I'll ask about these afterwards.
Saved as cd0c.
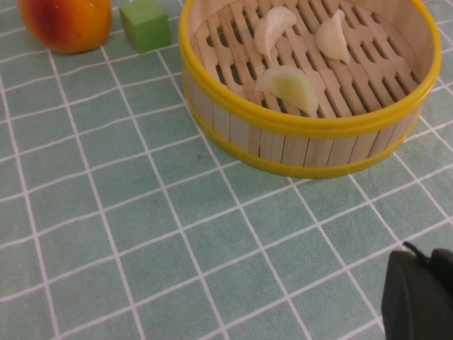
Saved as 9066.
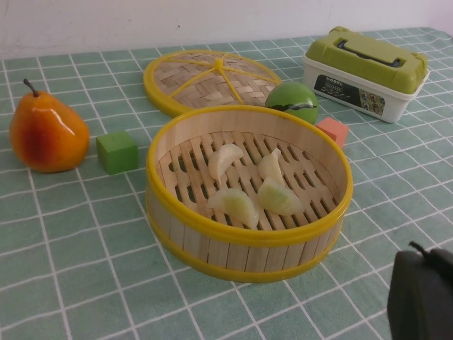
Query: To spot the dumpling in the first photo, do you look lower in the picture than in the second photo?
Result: No
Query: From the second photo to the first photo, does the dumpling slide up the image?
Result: Yes
